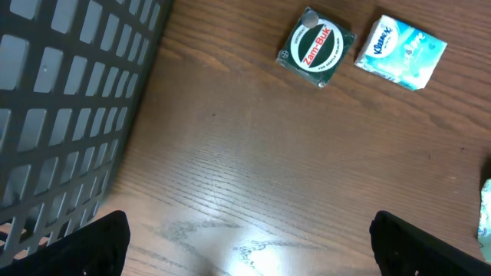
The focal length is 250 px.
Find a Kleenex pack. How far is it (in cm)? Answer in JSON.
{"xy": [401, 52], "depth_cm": 25.7}
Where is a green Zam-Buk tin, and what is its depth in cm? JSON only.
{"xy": [319, 42], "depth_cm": 26.3}
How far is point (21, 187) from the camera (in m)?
0.15
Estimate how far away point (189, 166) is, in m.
0.31
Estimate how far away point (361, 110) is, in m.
0.29
